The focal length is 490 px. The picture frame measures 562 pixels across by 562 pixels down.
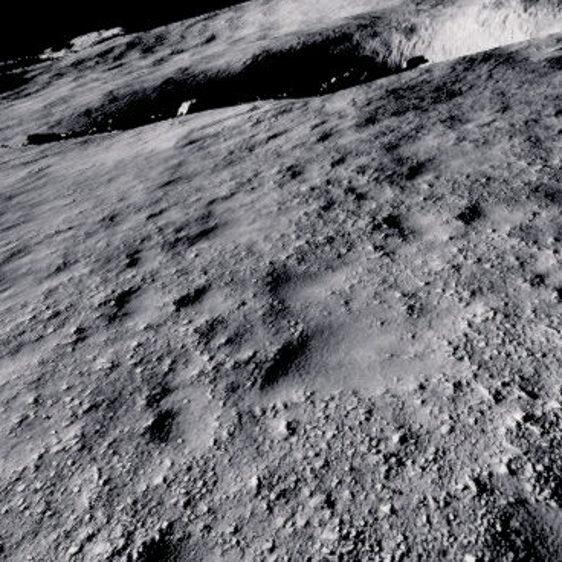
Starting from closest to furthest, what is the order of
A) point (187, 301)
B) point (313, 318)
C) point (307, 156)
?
point (313, 318) < point (187, 301) < point (307, 156)

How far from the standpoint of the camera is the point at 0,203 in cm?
1352

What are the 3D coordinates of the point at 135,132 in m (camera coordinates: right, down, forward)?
(-6.70, -6.84, 21.12)

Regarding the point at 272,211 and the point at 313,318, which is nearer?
the point at 313,318

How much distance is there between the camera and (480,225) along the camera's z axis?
701 cm

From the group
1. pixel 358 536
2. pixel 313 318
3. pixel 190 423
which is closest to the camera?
pixel 358 536

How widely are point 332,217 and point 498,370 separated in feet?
14.0

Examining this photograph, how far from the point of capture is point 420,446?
380 centimetres

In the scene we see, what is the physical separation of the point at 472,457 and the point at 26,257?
321 inches

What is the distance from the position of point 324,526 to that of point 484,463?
1.17 metres

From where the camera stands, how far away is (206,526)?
3.35 metres

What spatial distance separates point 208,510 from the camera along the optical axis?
3455 millimetres

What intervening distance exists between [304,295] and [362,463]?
2.62 meters

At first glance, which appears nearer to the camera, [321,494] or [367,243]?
[321,494]

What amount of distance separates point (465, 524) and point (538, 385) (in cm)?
151

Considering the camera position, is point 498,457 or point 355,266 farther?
point 355,266

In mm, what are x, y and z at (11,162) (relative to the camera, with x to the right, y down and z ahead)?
(-12430, -5458, 20564)

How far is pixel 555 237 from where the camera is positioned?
642 centimetres

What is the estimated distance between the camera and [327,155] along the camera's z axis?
37.7ft

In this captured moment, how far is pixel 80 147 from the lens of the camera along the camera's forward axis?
805 inches

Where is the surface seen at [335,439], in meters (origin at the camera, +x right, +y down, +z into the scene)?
(0.38, 1.18, 3.95)

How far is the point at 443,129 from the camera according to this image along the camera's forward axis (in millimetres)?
11395

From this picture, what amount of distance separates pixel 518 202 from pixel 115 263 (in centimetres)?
616
